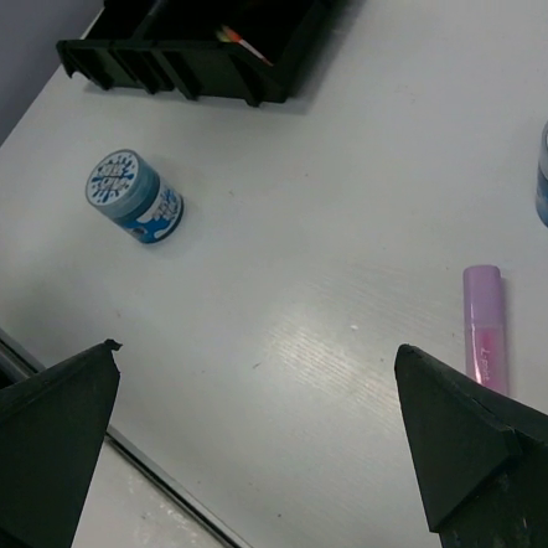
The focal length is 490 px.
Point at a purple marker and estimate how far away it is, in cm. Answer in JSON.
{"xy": [484, 324], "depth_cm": 31.2}
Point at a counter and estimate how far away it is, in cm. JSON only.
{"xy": [300, 247], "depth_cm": 41.4}
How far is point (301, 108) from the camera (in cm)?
47.8
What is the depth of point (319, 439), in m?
0.344
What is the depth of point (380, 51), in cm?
46.7
